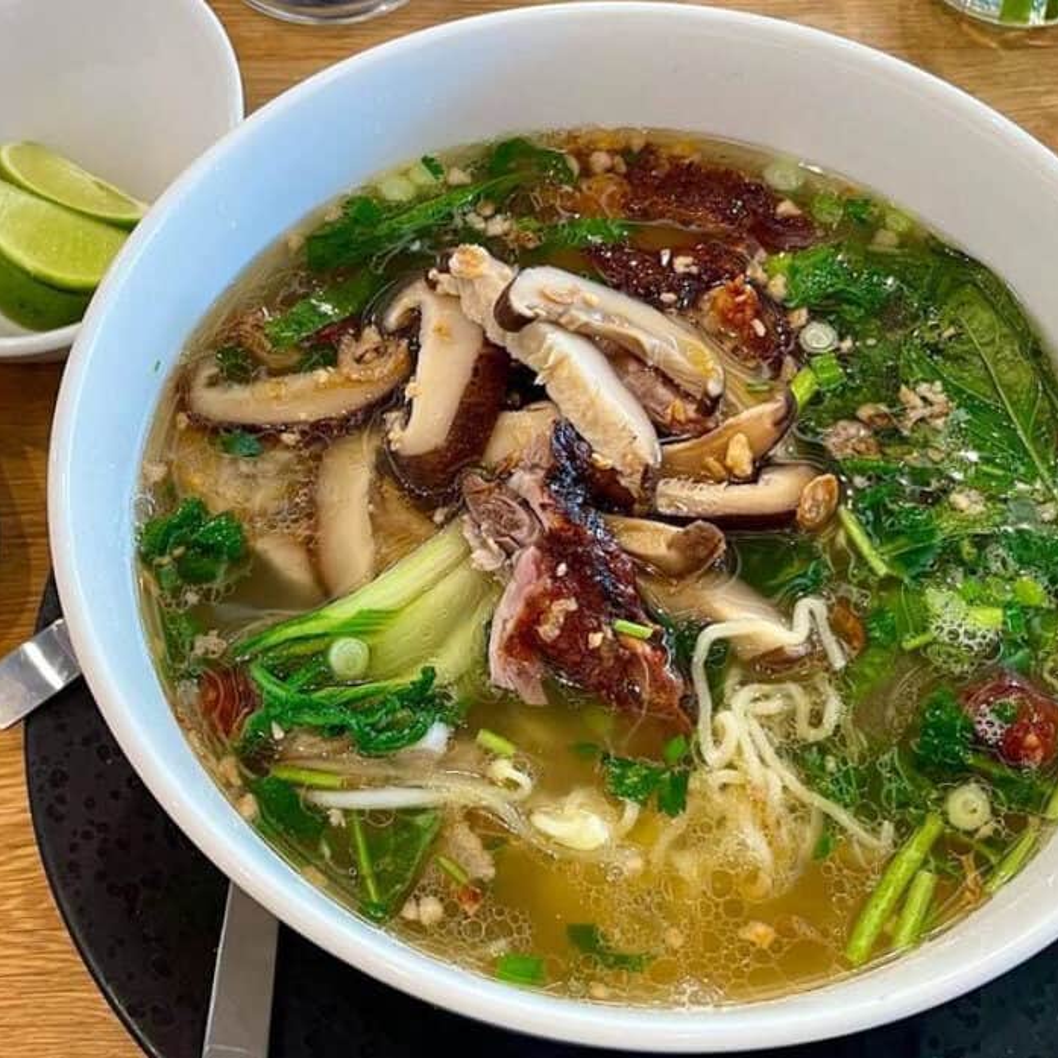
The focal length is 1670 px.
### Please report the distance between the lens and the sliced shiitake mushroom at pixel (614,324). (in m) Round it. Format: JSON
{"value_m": 0.33}

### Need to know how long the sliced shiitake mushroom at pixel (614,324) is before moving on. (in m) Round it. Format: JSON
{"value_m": 0.05}

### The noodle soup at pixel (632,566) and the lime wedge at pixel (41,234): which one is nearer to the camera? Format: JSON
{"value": "noodle soup"}

